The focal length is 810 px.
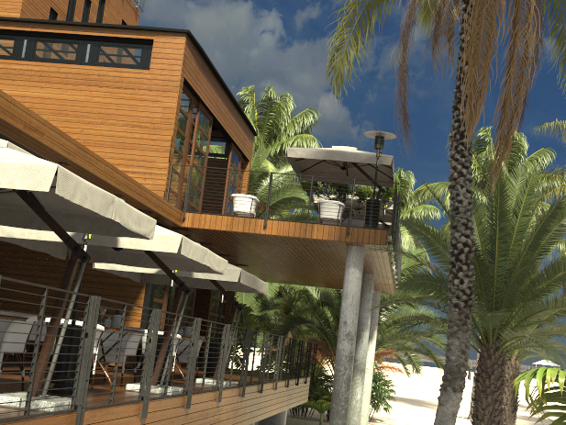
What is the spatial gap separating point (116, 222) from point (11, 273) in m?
9.48

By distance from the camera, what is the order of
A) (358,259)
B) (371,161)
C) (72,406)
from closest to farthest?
(72,406) → (358,259) → (371,161)

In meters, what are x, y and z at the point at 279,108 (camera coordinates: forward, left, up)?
(41.98, 0.16, 5.30)

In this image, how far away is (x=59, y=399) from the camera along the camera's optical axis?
702cm

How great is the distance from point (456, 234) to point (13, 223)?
23.0 feet

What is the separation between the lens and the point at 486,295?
45.7 feet

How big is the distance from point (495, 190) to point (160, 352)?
710 cm

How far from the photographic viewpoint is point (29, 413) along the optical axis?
6504 mm

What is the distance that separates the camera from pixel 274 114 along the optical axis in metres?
43.7

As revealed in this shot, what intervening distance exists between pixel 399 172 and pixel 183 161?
3913 centimetres

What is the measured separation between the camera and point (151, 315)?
877cm

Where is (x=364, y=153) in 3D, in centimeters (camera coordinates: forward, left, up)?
(1797, -181, 130)

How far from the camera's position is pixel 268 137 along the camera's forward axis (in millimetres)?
42815

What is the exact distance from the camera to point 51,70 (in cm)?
1778

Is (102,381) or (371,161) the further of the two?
(371,161)

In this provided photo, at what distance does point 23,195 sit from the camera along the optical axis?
7.39m

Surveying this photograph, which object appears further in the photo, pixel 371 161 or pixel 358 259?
pixel 371 161

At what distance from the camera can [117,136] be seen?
17.3 meters

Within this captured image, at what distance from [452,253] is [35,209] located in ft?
24.6

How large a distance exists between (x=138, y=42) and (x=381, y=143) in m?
5.62

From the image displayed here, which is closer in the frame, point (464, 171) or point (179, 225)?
point (464, 171)

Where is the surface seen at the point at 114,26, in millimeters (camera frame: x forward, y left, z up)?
(17645, 3550, 3929)

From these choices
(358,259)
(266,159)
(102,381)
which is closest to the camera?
(102,381)
